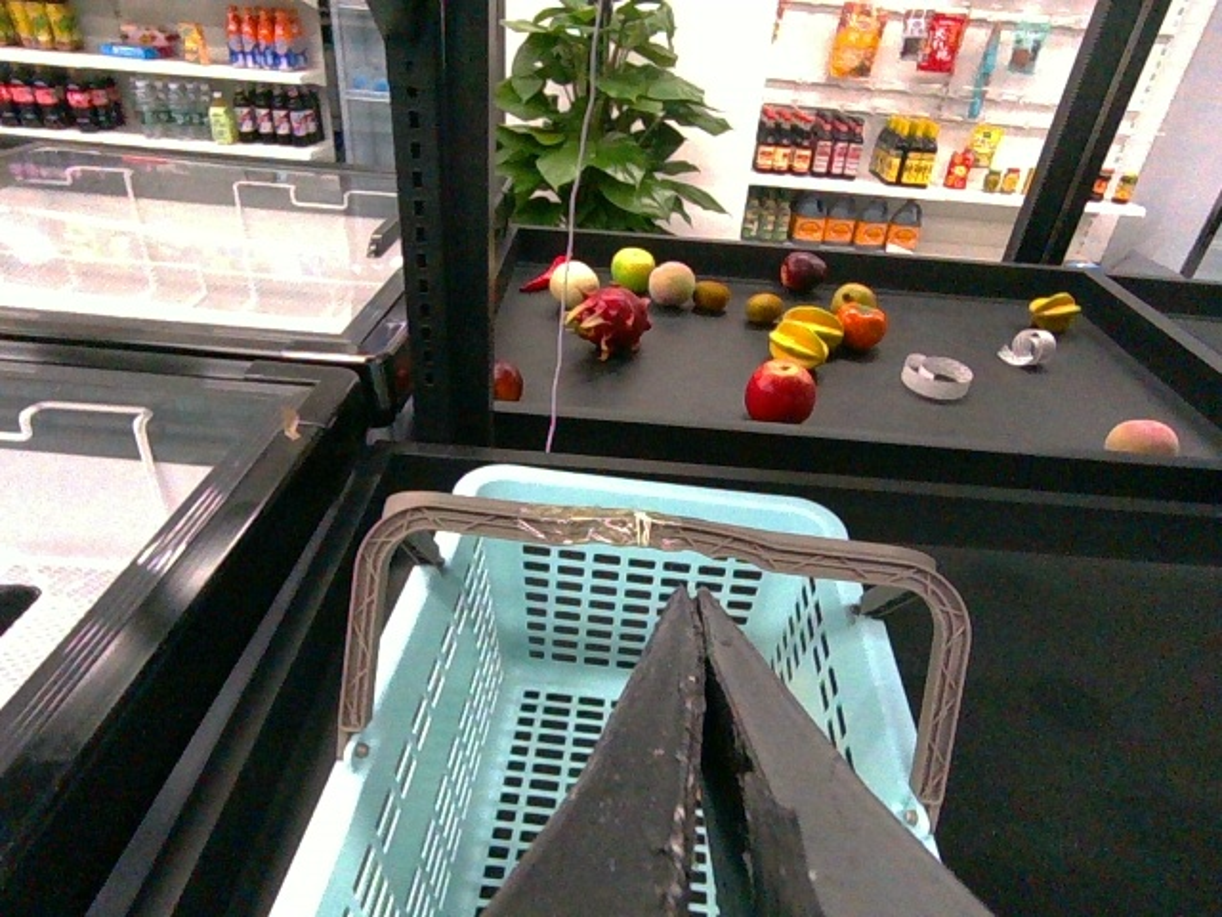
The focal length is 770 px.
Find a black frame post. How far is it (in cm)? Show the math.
Position in the image: (1089, 144)
Edge pixels: (1054, 116), (1112, 140)
Span in pixels = sqrt((1112 - 1054)^2 + (140 - 116)^2) = 63 px
Actual span ≈ 14.3 cm
Depth = focal length * actual span / span in pixels = 770 * 14.3 / 63 = 174.8 cm
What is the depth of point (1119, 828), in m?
0.597
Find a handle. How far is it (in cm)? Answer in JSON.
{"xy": [417, 514], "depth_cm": 35.5}
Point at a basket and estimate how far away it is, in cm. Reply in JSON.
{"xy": [510, 644], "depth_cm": 64.8}
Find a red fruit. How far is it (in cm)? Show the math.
Position in the image: (778, 396)
Edge pixels: (747, 388), (816, 393)
Span in pixels = sqrt((816 - 747)^2 + (393 - 388)^2) = 69 px
Actual span ≈ 9.3 cm
Depth = focal length * actual span / span in pixels = 770 * 9.3 / 69 = 103.8 cm
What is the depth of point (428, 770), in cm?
45.4
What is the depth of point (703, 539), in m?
0.348
